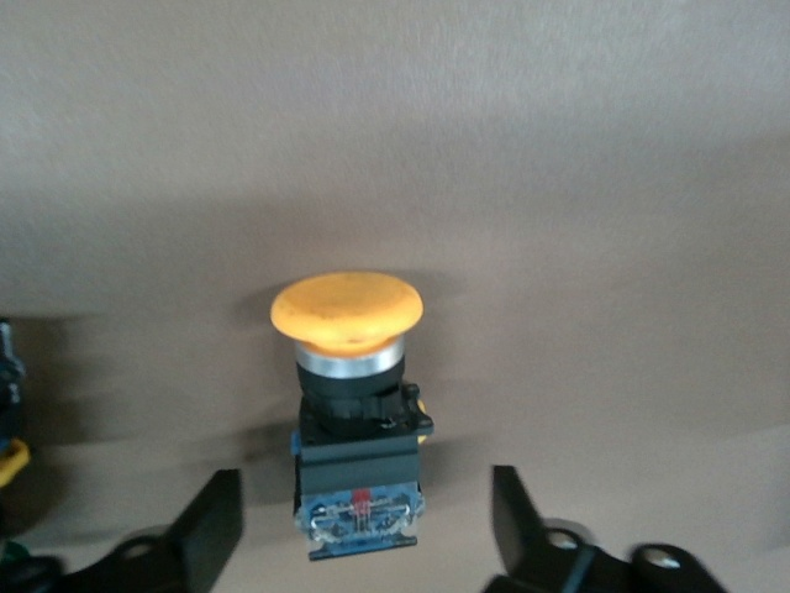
### How far is the fingertip position from the yellow button @ (341, 314)?
A. 4.2 centimetres B. 7.7 centimetres
B. 7.7 centimetres

